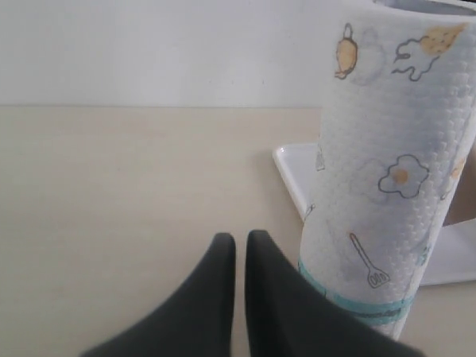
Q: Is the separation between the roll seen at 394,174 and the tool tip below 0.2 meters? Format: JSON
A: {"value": true}
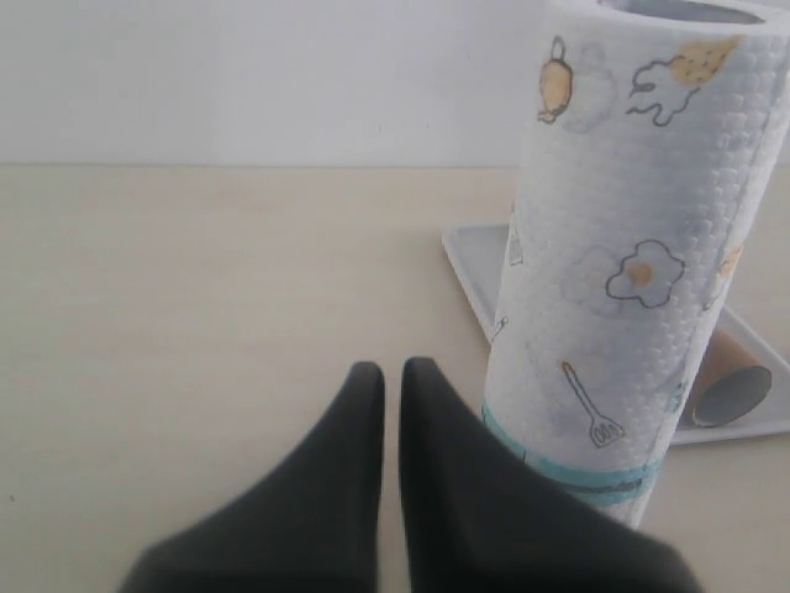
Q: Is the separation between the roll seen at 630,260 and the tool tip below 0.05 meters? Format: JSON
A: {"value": false}
